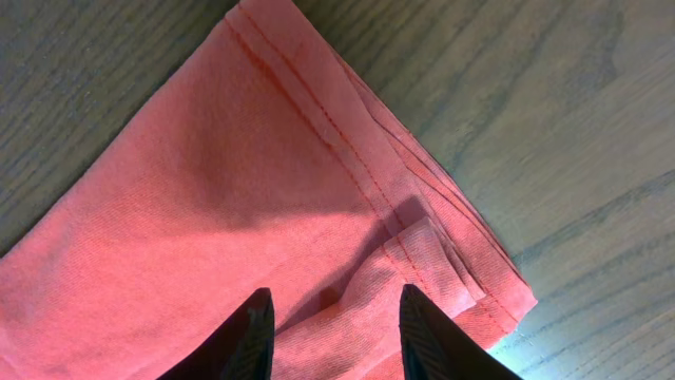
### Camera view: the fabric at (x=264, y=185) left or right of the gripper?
Left

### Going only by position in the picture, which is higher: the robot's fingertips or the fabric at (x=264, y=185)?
The fabric at (x=264, y=185)

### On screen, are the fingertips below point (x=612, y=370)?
No

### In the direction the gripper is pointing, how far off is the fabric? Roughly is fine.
About 0.04 m

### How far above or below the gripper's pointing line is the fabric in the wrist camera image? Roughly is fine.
Up: 0.02 m

